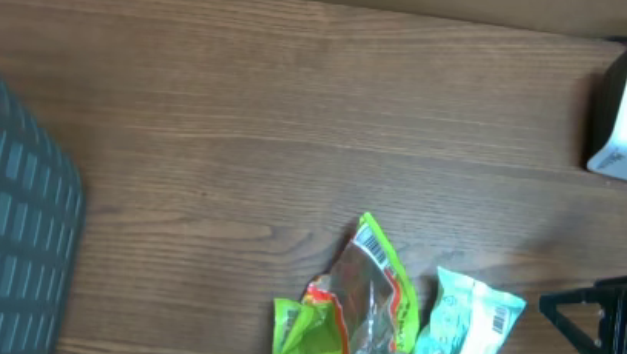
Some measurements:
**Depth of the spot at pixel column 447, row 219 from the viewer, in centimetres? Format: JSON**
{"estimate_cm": 48.8}

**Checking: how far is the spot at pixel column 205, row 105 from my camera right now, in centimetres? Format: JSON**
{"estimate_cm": 52.3}

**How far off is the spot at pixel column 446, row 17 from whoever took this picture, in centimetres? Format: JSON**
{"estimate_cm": 55.9}

